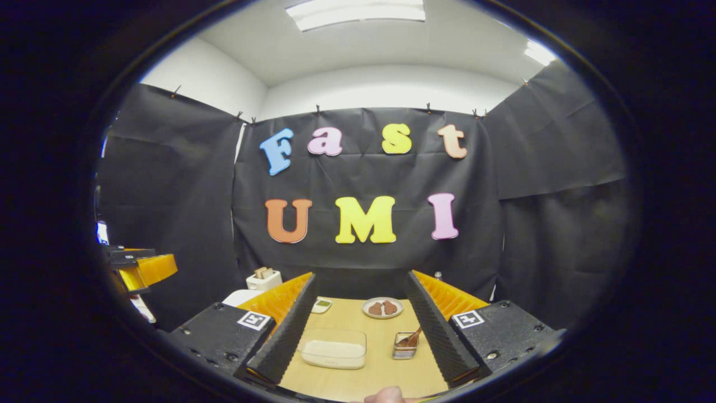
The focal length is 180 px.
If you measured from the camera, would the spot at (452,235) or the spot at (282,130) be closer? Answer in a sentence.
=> It looks like the spot at (452,235) is nearer.
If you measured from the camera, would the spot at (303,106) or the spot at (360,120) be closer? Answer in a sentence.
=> It looks like the spot at (360,120) is nearer.
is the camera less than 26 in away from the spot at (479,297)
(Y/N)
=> N
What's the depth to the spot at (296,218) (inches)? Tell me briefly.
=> 42.2 in from the camera.
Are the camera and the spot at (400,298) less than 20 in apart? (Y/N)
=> N
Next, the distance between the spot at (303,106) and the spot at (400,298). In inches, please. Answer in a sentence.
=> The distance is about 80.9 in.
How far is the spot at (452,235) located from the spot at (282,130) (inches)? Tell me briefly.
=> Roughly 55.9 in in a straight line.
